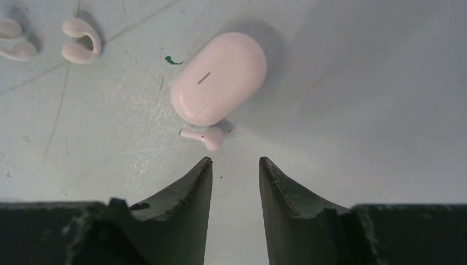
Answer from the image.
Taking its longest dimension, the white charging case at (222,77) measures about 66mm.
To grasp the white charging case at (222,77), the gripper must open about 39mm.
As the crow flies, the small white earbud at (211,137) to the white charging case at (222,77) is 56mm.
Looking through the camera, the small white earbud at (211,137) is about 177mm away.
